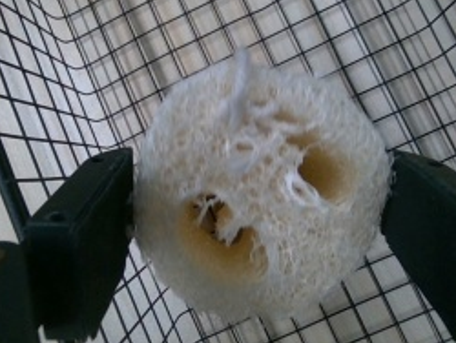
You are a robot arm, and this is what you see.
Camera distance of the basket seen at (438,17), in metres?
It's 0.158 m away.
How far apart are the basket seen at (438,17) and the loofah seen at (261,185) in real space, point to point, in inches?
Somewhere around 5.1 in.
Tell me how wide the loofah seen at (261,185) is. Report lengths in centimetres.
About 5.0 cm, judging by the image.
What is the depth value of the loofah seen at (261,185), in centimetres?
I'd estimate 7.6 cm.
